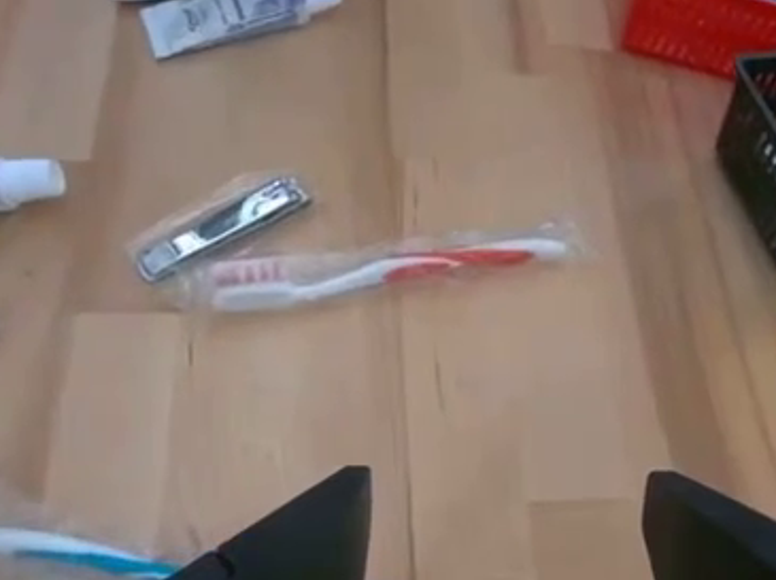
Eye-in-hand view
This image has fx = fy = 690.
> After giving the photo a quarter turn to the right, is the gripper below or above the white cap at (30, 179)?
Below.
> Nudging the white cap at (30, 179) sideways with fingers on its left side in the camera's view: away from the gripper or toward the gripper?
Toward the gripper.
